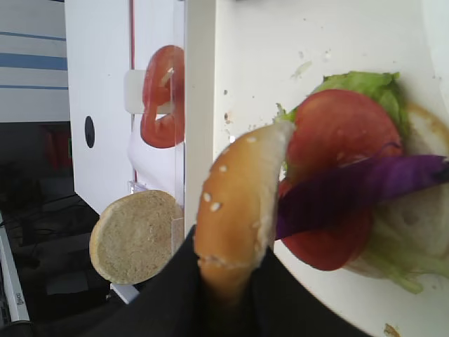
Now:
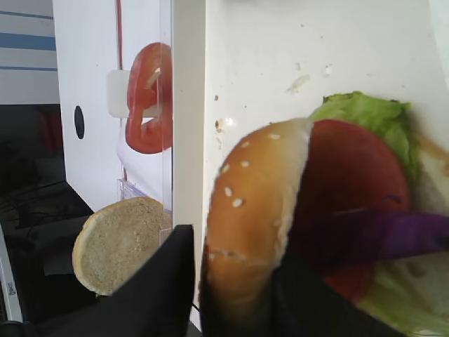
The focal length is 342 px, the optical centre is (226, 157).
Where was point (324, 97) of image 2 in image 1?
[324, 77]
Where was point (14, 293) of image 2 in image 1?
[22, 303]
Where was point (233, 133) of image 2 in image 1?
[241, 123]
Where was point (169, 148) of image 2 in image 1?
[181, 143]
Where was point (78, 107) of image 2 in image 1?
[88, 117]
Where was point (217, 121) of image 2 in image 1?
[226, 114]
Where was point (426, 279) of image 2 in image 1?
[420, 225]
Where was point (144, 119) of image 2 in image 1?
[158, 115]
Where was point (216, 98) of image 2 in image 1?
[225, 92]
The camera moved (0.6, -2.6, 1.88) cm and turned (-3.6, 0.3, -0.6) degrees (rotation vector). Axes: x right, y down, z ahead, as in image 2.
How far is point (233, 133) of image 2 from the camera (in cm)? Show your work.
Match in image 1: (241, 123)
Lens distortion: small
Without the rotation = (241, 123) rotated by (3.6, -0.3, 0.6) degrees = (240, 101)
Disparity in y = 101 - 133 = -32 px
Pixels from centre = 101 - 157 = -56 px
Depth = (focal length × move down - pixels from centre × move ahead) / disparity = (342 × (-2.6) - (-56) × 1.88) / (-32) = (-889.2 - (-105.28)) / (-32) = -783.92 / (-32) = 24.5 cm
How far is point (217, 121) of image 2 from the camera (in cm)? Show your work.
Match in image 1: (226, 114)
Lens distortion: small
Without the rotation = (226, 114) rotated by (3.6, -0.3, 0.6) degrees = (225, 92)
Disparity in y = 92 - 121 = -29 px
Pixels from centre = 92 - 157 = -65 px
Depth = (focal length × move down - pixels from centre × move ahead) / disparity = (342 × (-2.6) - (-65) × 1.88) / (-29) = (-889.2 - (-122.2)) / (-29) = -767 / (-29) = 26.4 cm
